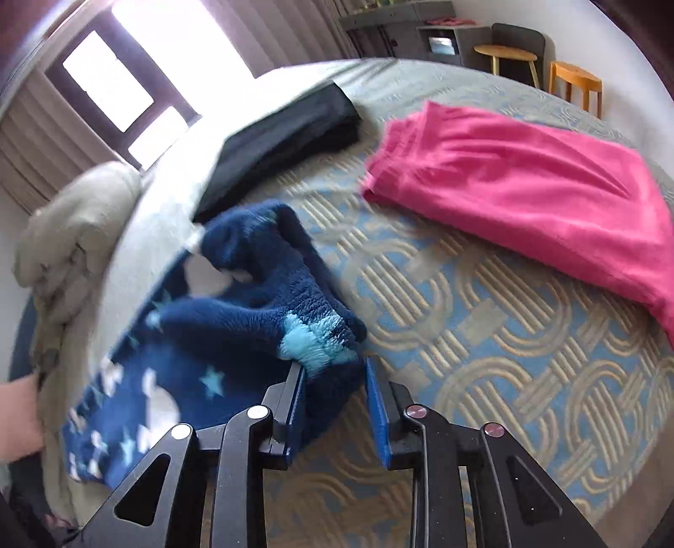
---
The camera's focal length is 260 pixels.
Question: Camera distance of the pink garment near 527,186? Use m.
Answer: 0.143m

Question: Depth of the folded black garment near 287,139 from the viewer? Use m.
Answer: 0.298m

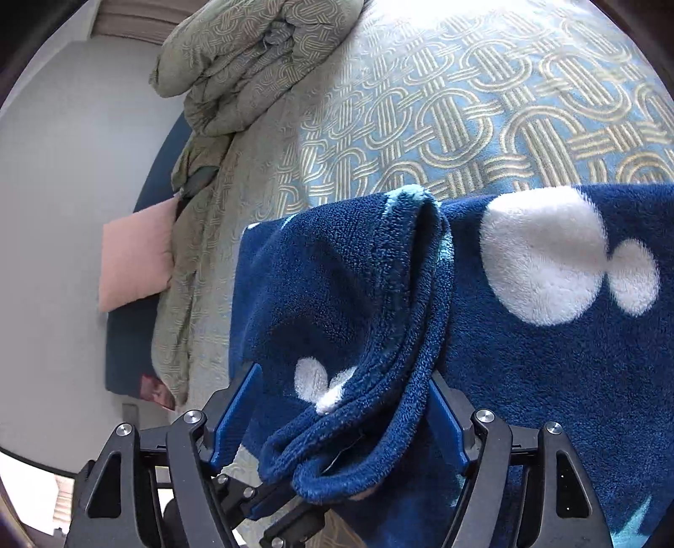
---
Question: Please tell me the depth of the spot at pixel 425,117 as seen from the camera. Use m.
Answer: 0.180m

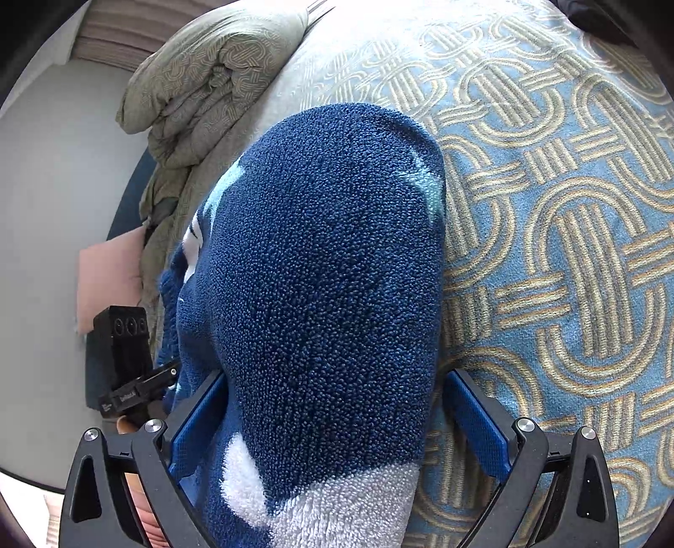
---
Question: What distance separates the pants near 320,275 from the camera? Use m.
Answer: 0.066m

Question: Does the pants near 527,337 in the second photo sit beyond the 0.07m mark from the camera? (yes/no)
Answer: yes

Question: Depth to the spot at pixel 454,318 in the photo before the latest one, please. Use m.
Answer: 0.112m

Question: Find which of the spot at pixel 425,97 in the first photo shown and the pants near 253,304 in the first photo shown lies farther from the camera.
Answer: the spot at pixel 425,97 in the first photo shown

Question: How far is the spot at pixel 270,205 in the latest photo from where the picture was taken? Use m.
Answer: 0.075m

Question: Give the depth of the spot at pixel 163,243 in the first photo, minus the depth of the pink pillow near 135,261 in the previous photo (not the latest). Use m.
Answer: -0.304m

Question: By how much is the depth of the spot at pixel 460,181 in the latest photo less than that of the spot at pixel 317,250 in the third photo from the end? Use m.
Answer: 0.108m

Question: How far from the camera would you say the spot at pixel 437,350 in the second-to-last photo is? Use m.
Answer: 0.104m

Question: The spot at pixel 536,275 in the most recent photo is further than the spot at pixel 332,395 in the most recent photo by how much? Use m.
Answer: 0.026m

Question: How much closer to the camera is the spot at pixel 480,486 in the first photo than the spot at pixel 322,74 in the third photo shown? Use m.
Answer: 0.222m

